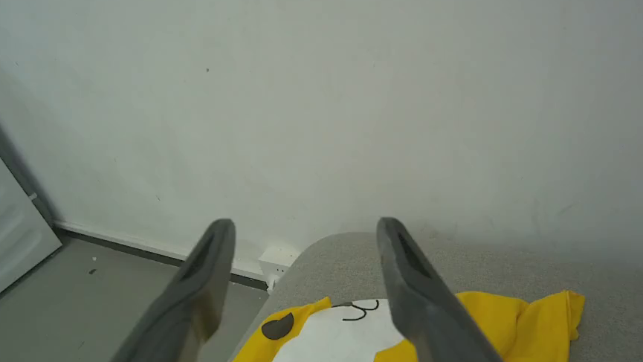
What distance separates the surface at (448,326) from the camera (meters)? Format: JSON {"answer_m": 0.071}
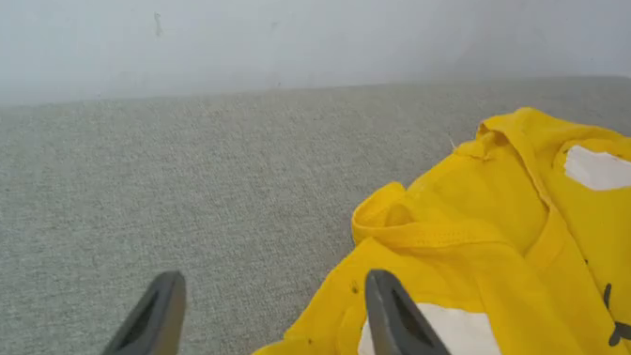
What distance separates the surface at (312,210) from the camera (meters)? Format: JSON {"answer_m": 0.255}
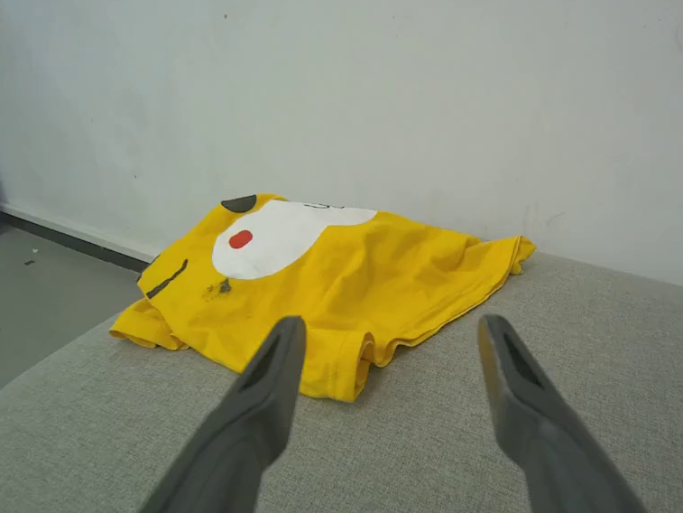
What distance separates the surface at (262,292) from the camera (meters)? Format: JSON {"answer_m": 0.365}
